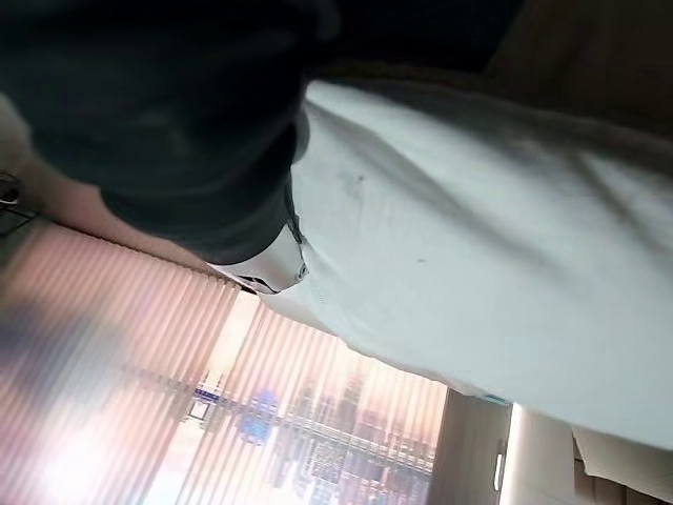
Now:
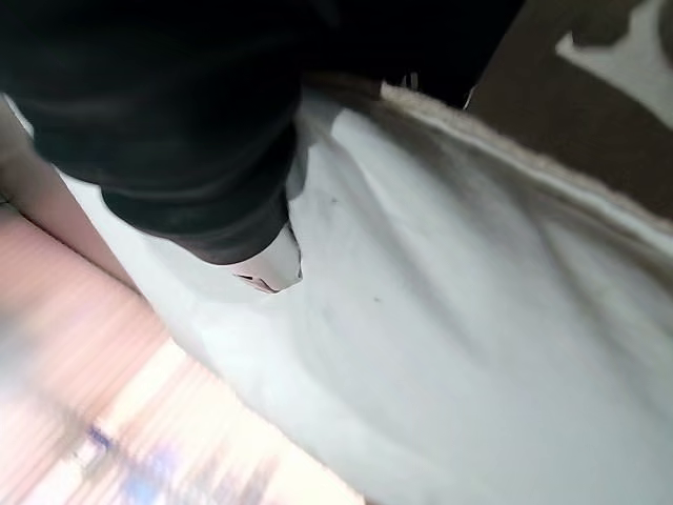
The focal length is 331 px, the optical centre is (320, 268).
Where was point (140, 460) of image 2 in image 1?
[246, 404]
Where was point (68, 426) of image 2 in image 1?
[177, 395]
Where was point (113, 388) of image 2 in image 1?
[202, 354]
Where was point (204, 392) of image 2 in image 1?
[281, 339]
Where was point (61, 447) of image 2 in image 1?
[177, 412]
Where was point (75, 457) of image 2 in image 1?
[191, 417]
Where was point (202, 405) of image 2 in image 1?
[283, 350]
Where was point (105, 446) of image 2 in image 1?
[213, 402]
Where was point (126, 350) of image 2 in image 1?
[200, 319]
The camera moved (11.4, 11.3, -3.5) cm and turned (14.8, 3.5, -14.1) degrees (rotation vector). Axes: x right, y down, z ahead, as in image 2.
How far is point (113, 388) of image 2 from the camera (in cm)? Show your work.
Same point in image 1: (202, 354)
Lens distortion: small
Corrected for the turn = (202, 354) rotated by (-14.8, -3.5, 14.1) degrees = (135, 417)
Shift in y = 417 - 388 = 29 px
Pixels from centre = 417 - 268 = 149 px
Depth = (focal length * move down - pixels from centre * move ahead) / shift = (331 * 11.3 - 149 * (-3.5)) / 29 = (3740.3 - (-521.5)) / 29 = 4261.8 / 29 = 147.0 cm
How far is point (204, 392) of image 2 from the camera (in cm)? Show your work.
Same point in image 1: (281, 339)
Lens distortion: small
Corrected for the turn = (281, 339) rotated by (-14.8, -3.5, 14.1) degrees = (227, 420)
Shift in y = 420 - 392 = 28 px
Pixels from centre = 420 - 268 = 152 px
Depth = (focal length * move down - pixels from centre * move ahead) / shift = (331 * 11.3 - 152 * (-3.5)) / 28 = (3740.3 - (-532)) / 28 = 4272.3 / 28 = 152.6 cm
